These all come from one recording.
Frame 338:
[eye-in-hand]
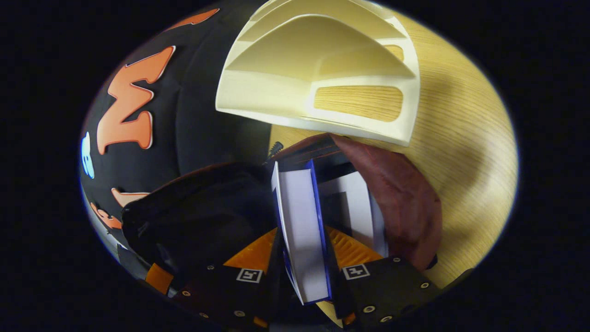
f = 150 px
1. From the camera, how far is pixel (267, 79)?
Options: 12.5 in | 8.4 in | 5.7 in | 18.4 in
8.4 in
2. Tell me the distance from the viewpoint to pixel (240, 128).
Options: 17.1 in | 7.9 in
17.1 in
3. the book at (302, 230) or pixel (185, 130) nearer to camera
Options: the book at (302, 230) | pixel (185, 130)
the book at (302, 230)
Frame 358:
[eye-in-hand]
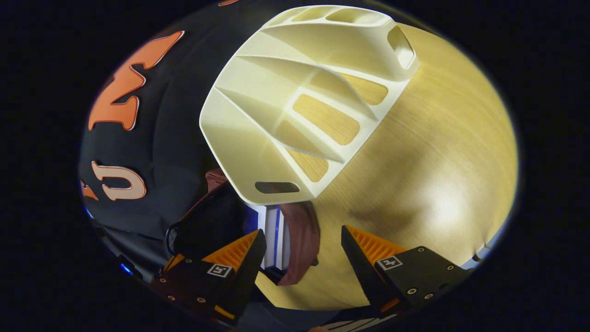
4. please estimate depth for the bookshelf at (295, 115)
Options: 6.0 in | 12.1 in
12.1 in
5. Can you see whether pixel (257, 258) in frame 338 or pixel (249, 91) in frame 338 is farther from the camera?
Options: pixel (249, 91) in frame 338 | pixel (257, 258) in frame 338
pixel (249, 91) in frame 338
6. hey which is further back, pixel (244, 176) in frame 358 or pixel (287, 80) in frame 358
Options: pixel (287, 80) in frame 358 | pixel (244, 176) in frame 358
pixel (287, 80) in frame 358
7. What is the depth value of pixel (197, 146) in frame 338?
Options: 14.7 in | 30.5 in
14.7 in
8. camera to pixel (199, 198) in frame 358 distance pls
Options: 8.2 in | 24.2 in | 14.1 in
24.2 in
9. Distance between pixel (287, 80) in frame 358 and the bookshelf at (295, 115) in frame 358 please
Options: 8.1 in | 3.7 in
3.7 in
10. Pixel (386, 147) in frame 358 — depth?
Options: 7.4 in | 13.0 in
7.4 in
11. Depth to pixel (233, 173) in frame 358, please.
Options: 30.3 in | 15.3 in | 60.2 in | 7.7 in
7.7 in
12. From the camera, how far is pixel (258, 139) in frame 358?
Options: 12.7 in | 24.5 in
12.7 in
